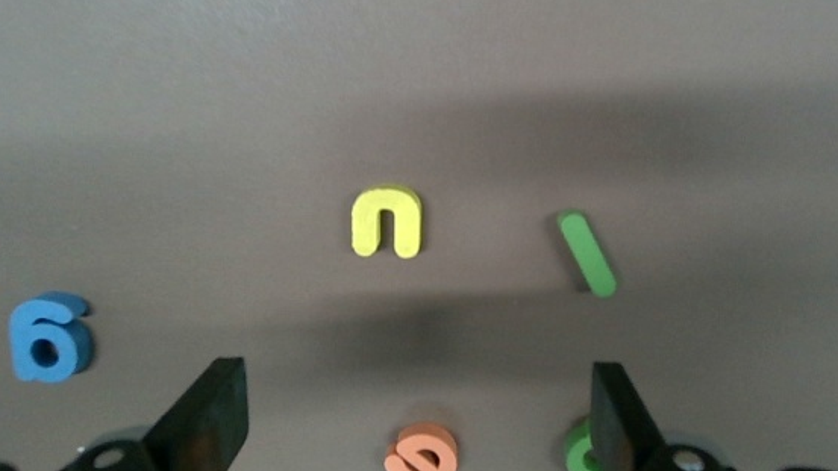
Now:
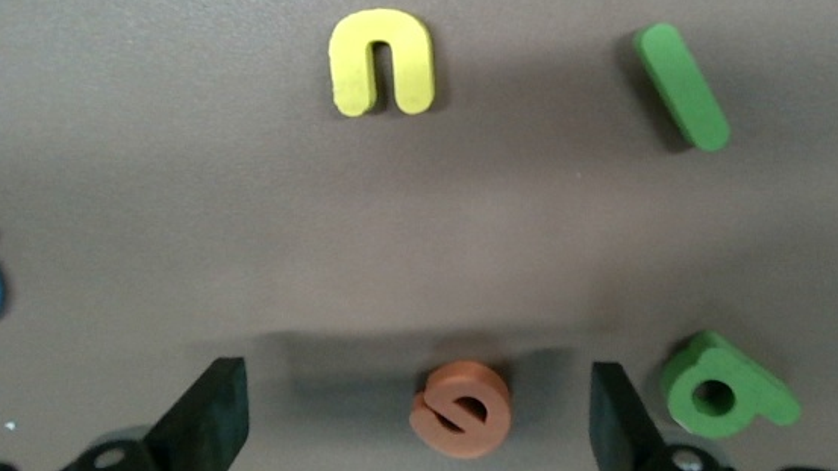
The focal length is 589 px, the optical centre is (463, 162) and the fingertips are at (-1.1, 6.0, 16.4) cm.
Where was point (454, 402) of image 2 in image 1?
[417, 452]
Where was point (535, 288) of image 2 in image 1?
[479, 376]
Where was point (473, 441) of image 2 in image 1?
out of view
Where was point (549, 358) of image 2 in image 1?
[485, 426]
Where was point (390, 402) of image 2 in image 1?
[370, 448]
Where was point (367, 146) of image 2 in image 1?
[371, 274]
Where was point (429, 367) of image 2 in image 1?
[401, 426]
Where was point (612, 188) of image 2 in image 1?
[536, 312]
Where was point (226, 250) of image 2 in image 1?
[260, 333]
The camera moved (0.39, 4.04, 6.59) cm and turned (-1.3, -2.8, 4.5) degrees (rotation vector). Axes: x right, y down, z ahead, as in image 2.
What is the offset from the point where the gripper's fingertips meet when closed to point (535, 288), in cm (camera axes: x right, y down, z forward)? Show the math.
Same point in image 1: (479, 376)
Lens distortion: small
Corrected for the turn = (479, 376) rotated by (1.3, 2.8, -4.5) degrees = (524, 359)
Shift in y = 359 - 288 = 71 px
Pixels from centre = 359 - 162 = 197 px
Depth = (focal length * move down - pixels from centre * move ahead) / shift = (589 * 4.04 - 197 * 6.59) / 71 = (2379.56 - 1298.23) / 71 = 1081.33 / 71 = 15.2 cm
Right of the camera = (x - centre x) * depth / focal length = (535 - 463) * 15.2 / 589 = 1.9 cm
Down from the camera = (y - centre y) * depth / focal length = (288 - 162) * 15.2 / 589 = 3.3 cm
Offset = (right, down, depth) - fingertips = (1.9, 3.3, 15.2) - (-1.1, 6.0, 16.4) = (3.0, -2.7, -1.2) cm
Between the fingers? no
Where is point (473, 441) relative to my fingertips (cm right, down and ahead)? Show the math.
Same point in image 1: out of view, so can't triangulate
Depth: about 15.4 cm
Right of the camera = (x - centre x) * depth / focal length = (473 - 463) * 15.4 / 589 = 0.3 cm
Down from the camera = (y - centre y) * depth / focal length = (441 - 162) * 15.4 / 589 = 7.3 cm
Offset = (right, down, depth) - fingertips = (0.3, 7.3, 15.4) - (-1.1, 6.0, 16.4) = (1.4, 1.3, -1.0) cm
Between the fingers? maybe
